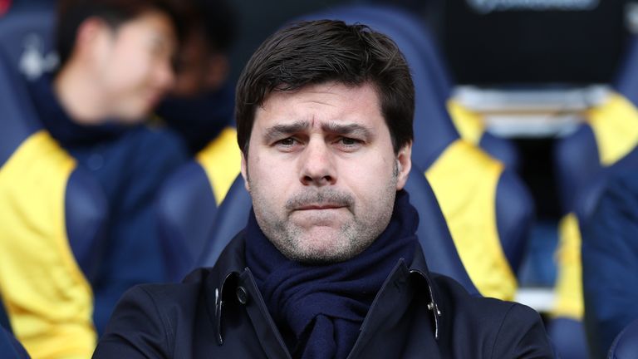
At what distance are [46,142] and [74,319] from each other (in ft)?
1.51

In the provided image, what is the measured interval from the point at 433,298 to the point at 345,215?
181 mm

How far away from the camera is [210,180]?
569 cm

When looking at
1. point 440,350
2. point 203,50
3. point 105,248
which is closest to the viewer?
point 440,350

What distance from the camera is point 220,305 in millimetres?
3848

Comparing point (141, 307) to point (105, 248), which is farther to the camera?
point (105, 248)

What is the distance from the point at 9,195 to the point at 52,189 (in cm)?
10

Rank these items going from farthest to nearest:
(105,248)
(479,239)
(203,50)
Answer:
(203,50) > (105,248) > (479,239)

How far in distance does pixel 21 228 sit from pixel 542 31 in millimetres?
3193

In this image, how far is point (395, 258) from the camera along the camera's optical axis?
396 cm

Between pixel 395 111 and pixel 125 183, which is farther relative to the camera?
pixel 125 183

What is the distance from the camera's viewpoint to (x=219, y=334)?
3840 mm

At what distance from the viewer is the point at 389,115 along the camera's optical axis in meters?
4.06

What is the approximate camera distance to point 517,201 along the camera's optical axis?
5508 millimetres

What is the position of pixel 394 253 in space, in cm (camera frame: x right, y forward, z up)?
(11, 396, -11)

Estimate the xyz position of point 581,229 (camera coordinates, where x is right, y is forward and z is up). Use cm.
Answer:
(53, 518, -10)

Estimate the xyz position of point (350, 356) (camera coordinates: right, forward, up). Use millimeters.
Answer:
(45, 3711, -253)

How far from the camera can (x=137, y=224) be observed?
657 cm

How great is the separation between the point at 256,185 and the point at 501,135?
4.21 metres

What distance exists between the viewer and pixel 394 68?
4.06 meters

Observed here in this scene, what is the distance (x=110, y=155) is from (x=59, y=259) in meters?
0.99

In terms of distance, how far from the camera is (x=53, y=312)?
19.0ft

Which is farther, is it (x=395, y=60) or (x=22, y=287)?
(x=22, y=287)
